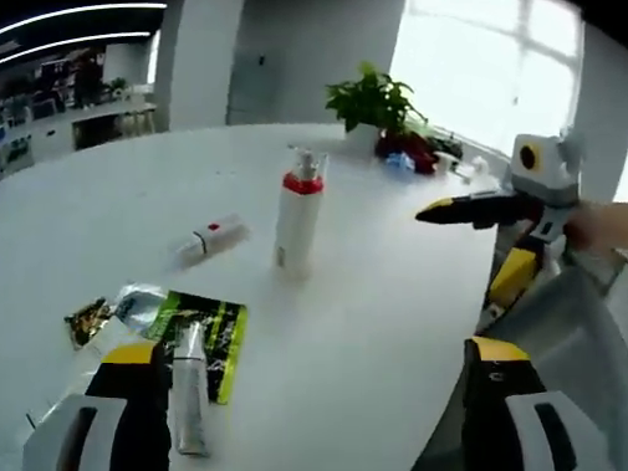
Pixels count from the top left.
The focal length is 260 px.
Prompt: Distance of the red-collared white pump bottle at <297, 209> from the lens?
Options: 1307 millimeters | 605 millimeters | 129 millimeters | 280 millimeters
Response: 280 millimeters

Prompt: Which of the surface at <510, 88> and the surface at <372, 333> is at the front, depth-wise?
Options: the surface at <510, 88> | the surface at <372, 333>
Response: the surface at <372, 333>

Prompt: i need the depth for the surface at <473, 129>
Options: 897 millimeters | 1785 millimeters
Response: 1785 millimeters

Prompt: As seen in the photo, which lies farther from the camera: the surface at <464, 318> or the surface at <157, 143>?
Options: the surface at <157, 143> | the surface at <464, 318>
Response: the surface at <157, 143>

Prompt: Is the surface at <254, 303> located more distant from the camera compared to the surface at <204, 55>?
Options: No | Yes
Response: No

